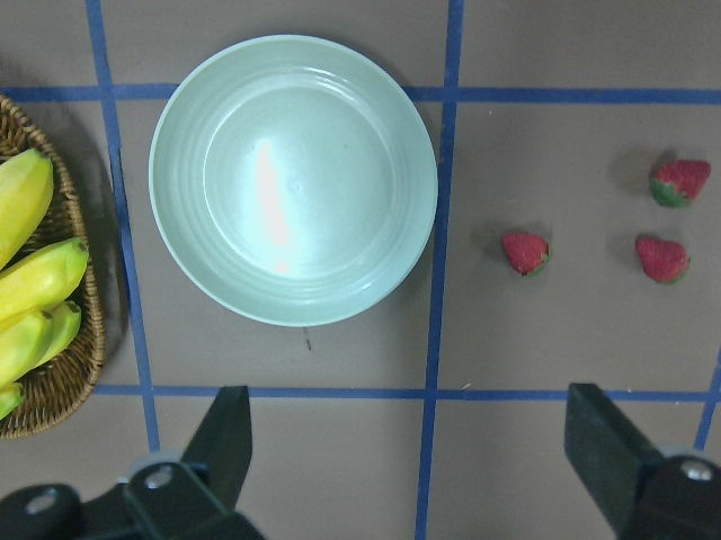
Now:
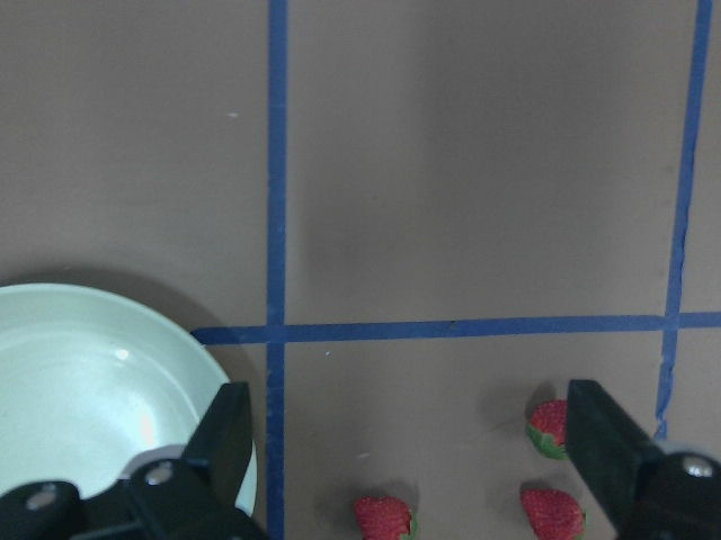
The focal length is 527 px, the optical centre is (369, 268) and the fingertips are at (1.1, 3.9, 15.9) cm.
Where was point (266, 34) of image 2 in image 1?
out of view
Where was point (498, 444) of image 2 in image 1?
[622, 199]
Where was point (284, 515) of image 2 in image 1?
[447, 242]
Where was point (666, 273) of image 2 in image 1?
out of view
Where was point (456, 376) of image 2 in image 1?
[594, 138]
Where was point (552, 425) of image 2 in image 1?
[674, 176]
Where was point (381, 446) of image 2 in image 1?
[526, 194]
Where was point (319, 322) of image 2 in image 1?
[485, 85]
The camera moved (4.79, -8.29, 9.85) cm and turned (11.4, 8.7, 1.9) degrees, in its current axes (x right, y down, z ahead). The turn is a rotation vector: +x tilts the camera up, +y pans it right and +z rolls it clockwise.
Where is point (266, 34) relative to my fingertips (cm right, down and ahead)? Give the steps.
In image 1: out of view, so can't triangulate
Depth by eye ≈ 26.8 cm
Right of the camera = (x - centre x) * depth / focal length = (266 - 369) * 26.8 / 527 = -5.2 cm
Down from the camera = (y - centre y) * depth / focal length = (34 - 268) * 26.8 / 527 = -11.9 cm
Offset = (right, down, depth) - fingertips = (-5.2, -11.9, 26.8) - (1.1, 3.9, 15.9) = (-6.3, -15.8, 10.9) cm
Between the fingers? no
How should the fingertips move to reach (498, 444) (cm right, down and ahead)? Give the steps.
In image 1: (622, 199)
Lens distortion: small
Without the rotation = (622, 199) rotated by (-11.4, -8.7, -1.9) degrees = (527, 299)
Shift in y = 299 - 444 = -145 px
Pixels from centre = 299 - 268 = 31 px
Depth = (focal length * move down - pixels from centre * move ahead) / shift = (527 * (-8.29) - 31 * 9.85) / (-145) = (-4368.83 - 305.35) / (-145) = -4674.18 / (-145) = 32.2 cm
Right of the camera = (x - centre x) * depth / focal length = (498 - 369) * 32.2 / 527 = 7.9 cm
Down from the camera = (y - centre y) * depth / focal length = (444 - 268) * 32.2 / 527 = 10.8 cm
Offset = (right, down, depth) - fingertips = (7.9, 10.8, 32.2) - (1.1, 3.9, 15.9) = (6.8, 6.9, 16.3) cm
Between the fingers? no
